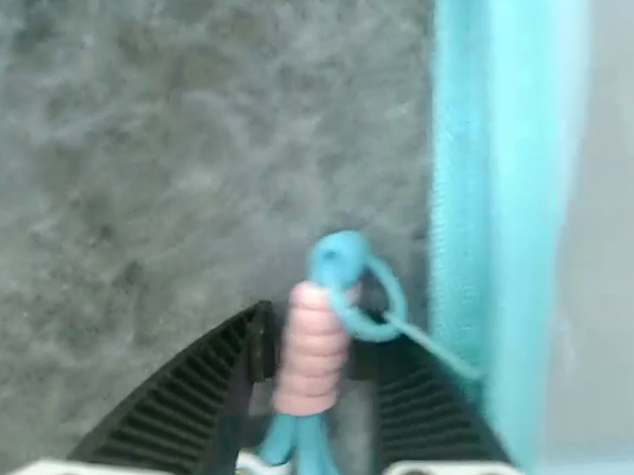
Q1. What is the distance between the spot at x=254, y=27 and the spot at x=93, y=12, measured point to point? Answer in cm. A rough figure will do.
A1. 3cm.

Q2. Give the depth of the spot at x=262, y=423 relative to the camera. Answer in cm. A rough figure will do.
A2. 12cm.

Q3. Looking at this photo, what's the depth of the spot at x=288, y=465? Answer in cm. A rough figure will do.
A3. 12cm.

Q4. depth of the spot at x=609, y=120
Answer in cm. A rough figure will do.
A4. 11cm.

